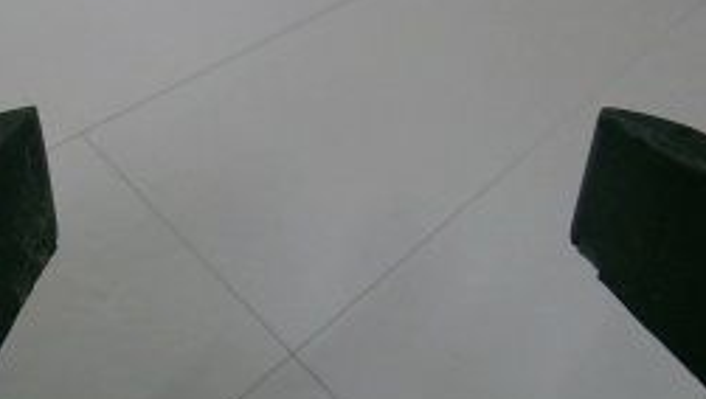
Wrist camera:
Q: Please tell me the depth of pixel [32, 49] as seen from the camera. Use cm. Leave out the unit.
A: 19.2
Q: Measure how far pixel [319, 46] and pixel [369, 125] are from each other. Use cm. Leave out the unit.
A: 4.1
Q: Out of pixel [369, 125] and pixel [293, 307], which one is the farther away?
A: pixel [369, 125]
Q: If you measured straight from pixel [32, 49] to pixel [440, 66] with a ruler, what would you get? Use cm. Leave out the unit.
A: 14.0
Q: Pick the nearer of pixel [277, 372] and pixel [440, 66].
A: pixel [277, 372]
